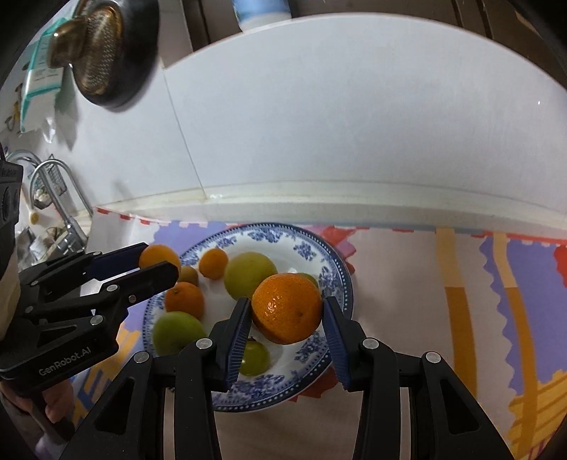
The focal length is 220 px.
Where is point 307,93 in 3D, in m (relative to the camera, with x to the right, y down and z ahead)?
(0.020, -0.145, 0.175)

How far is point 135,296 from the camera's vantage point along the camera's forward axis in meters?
0.098

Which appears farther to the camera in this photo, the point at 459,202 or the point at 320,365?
the point at 459,202

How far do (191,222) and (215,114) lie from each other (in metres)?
0.178

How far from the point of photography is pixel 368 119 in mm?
176

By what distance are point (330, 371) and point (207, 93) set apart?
0.299 m

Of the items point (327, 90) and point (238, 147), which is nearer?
point (327, 90)

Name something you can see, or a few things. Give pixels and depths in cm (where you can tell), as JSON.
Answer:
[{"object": "dimpled orange", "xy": [287, 308], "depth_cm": 10.5}, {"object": "blue-and-white plate", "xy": [312, 248], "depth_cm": 23.2}, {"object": "strainer", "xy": [103, 57]}]

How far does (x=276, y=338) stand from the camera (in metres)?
0.107

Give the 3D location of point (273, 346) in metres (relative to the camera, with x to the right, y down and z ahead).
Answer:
(-0.011, 0.085, 0.165)

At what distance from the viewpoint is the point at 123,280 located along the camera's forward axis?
9.7cm

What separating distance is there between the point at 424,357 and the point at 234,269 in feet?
0.522

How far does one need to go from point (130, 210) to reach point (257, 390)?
1.389 ft

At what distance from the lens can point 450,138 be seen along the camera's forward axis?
0.507 feet

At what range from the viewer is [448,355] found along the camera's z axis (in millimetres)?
124

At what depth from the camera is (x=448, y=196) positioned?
194mm

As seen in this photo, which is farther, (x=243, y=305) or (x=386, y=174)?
(x=386, y=174)

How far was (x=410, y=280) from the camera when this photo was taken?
186 millimetres
